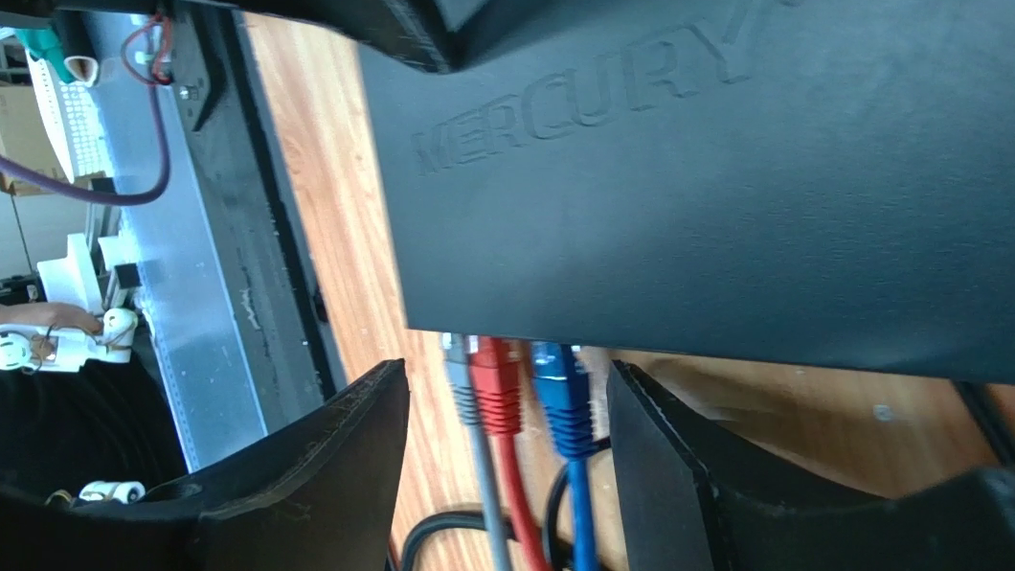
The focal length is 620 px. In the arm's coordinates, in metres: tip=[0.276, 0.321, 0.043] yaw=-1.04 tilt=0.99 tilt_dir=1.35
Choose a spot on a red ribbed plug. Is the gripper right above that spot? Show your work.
Red ribbed plug: at (496, 356)
Spot straight below the gripper: (542, 364)
Offset right in the picture ≈ -0.022 m
Offset up in the picture ≈ -0.004 m
Picture right, in the arm's axes = (cos(yaw), sin(yaw)) = (cos(-1.04), sin(-1.04)) = (0.506, -0.862)
Picture up, in the arm's axes = (-sin(yaw), cos(yaw)) = (0.862, 0.506)
Move = offset right × picture right + offset up × picture up = -0.022 × (0.506, -0.862) + (-0.004) × (0.862, 0.506) = (-0.015, 0.017) m
New position = tip + move = (0.276, 0.321) + (-0.015, 0.017) = (0.261, 0.338) m
Length of the move = √((-0.015)² + 0.017²) = 0.023 m
Lined up (within 0.02 m)? 0.023 ≥ 0.02, so no
